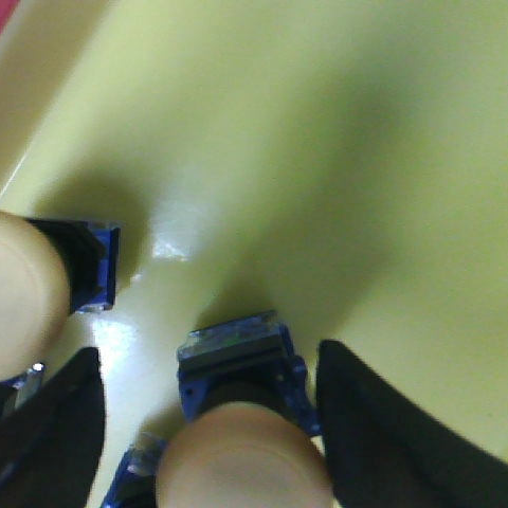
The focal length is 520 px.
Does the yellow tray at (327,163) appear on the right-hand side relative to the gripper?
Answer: yep
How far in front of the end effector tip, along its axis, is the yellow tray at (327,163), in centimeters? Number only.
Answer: 7.9
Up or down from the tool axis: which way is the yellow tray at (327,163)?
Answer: up
